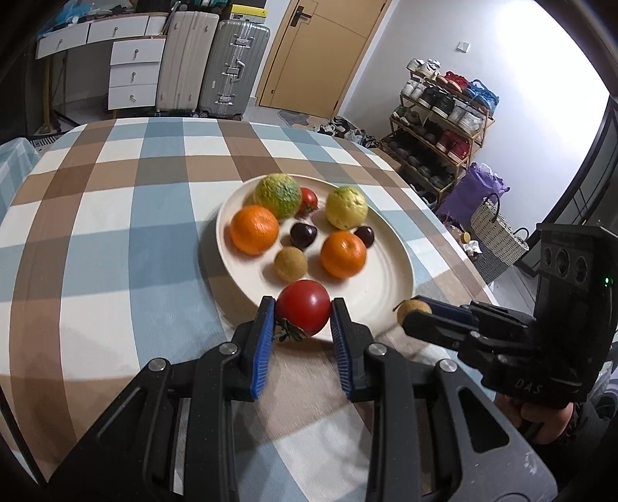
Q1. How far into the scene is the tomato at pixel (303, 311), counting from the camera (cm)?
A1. 11.2 cm

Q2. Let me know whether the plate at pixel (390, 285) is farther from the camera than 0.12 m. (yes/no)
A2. yes

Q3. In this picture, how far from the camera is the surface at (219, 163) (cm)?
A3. 28.9 cm

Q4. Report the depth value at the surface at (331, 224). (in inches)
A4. 10.7 in

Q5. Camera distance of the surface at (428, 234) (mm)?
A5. 362 mm

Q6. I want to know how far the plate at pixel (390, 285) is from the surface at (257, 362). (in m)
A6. 0.193 m

